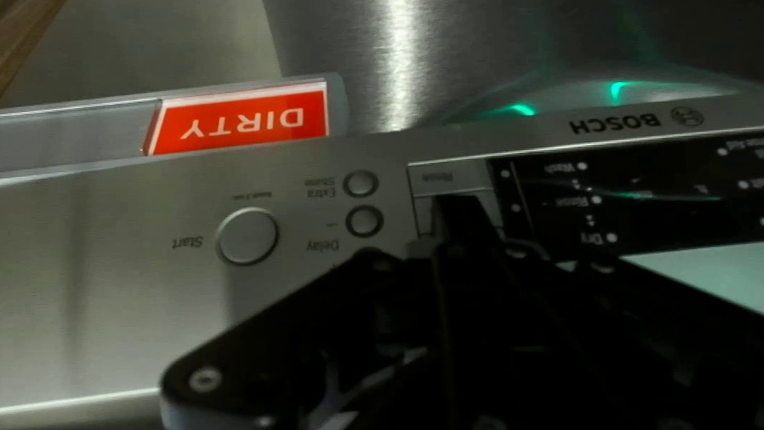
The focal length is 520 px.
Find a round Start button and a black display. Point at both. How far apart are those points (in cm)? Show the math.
Round Start button: at (246, 236), depth: about 18.4 cm
Black display: at (655, 187), depth: about 18.6 cm
Difference in the image plane: about 14.6 cm
Depth difference = 18.6 - 18.4 = 0.2 cm
Total distance = sqrt(difference in the image plane^2 + depth difference^2) = sqrt(14.6^2 + 0.2^2) = 14.6 cm
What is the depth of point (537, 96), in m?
0.246
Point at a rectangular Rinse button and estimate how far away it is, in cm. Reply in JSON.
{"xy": [449, 177], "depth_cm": 19.3}
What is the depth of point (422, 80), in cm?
25.9
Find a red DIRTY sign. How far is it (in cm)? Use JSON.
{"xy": [238, 120], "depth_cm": 23.7}
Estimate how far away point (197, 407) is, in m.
0.079
